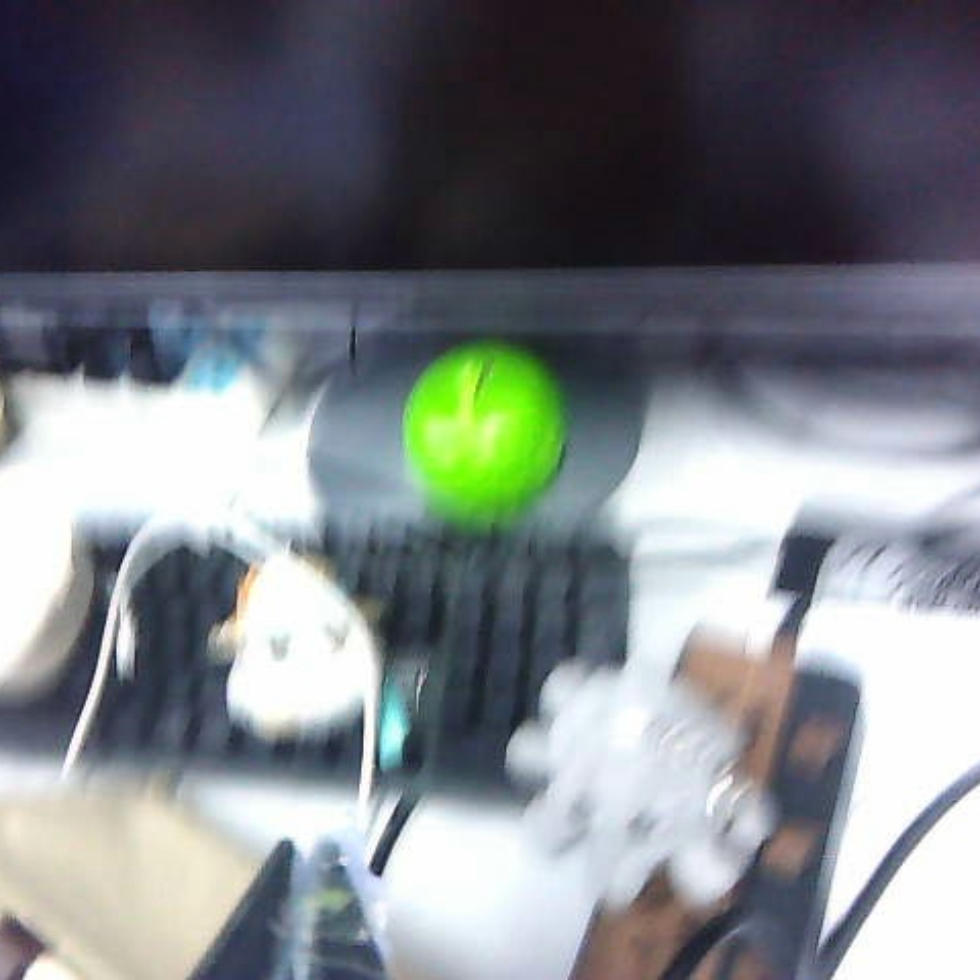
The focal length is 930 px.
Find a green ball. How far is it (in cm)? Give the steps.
Position in the image: (486, 409)
Opposite edges: (445, 354), (526, 505)
Size in pixels = sqrt((526 - 445)^2 + (505 - 354)^2) = 171 px
Physical size: about 8.9 cm
Distance = focal length * physical size / size in pixels = 930 * 8.9 / 171 = 48.4 cm
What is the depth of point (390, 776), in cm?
39.5
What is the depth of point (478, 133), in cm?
34.3
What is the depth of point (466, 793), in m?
0.385
